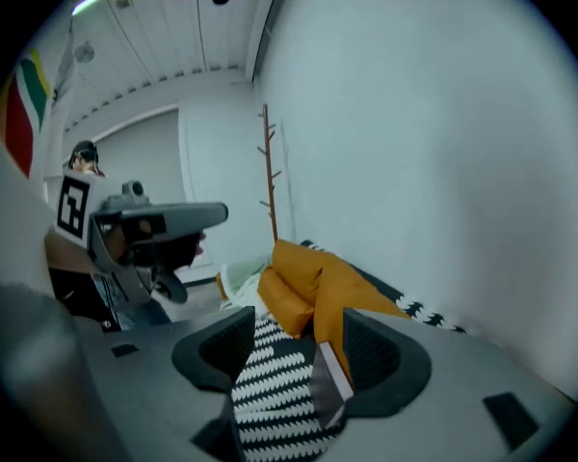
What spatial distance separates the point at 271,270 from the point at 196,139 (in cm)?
185.0

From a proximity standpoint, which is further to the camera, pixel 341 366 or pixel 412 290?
pixel 412 290

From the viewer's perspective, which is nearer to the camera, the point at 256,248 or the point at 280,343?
the point at 280,343

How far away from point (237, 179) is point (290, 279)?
148.0 centimetres

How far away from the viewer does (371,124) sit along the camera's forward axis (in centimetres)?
35.2

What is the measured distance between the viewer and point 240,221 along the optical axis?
179.4 cm

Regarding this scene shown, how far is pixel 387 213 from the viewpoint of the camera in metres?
0.387

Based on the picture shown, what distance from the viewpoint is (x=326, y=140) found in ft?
1.935

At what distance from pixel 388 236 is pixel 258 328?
2.216 ft

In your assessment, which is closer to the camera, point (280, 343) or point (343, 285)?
point (343, 285)

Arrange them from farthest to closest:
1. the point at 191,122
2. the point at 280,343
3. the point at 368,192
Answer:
the point at 191,122 > the point at 280,343 > the point at 368,192

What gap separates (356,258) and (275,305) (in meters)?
0.417

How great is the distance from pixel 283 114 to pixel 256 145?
2.673 ft

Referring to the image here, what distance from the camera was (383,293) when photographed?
0.404 meters

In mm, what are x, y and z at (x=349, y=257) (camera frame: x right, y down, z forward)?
(273, 120, 623)

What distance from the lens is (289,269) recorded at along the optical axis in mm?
688

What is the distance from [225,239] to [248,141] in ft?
4.128

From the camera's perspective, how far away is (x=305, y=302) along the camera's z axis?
56.8 centimetres

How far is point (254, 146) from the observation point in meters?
1.660

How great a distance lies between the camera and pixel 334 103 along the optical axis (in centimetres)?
46.3

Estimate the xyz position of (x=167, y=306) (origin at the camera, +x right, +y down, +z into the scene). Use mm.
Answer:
(-1597, 969, 1447)

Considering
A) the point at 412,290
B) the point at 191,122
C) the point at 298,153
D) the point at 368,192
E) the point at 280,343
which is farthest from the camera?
the point at 191,122

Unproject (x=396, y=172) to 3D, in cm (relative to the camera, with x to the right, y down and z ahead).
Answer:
(29.2, -16.2, 32.7)
